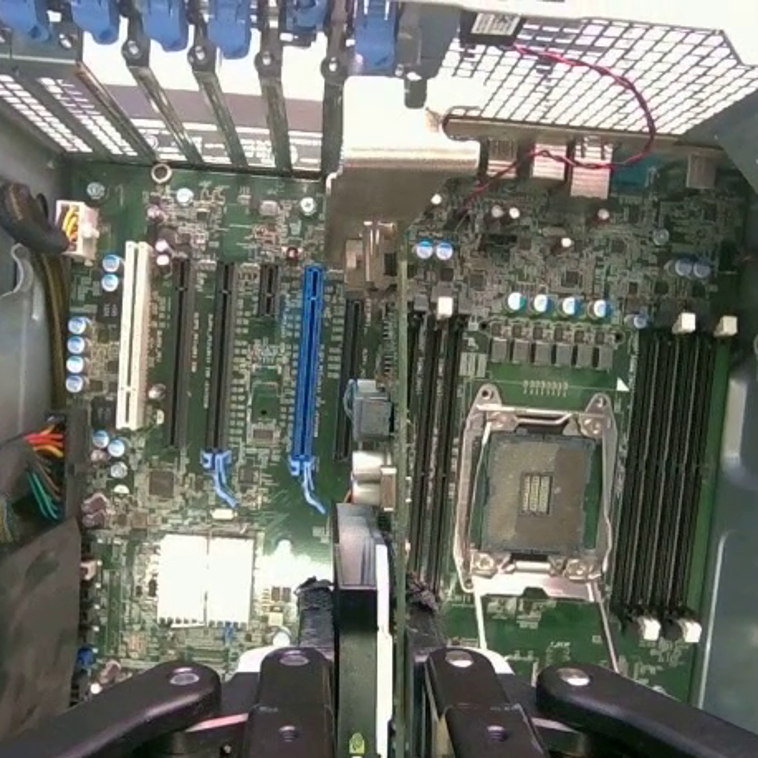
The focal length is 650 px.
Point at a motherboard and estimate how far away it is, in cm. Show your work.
Pixel: (237, 364)
Endpoints: (93, 427), (717, 429)
Size in the image = sqrt((717 - 93)^2 + (429 - 427)^2) = 624 px
Actual size ≈ 30.5 cm
Depth = focal length * actual size / size in the image = 650 * 30.5 / 624 = 31.8 cm
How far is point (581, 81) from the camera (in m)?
0.228
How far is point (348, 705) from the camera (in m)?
0.124
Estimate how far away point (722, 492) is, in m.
0.319
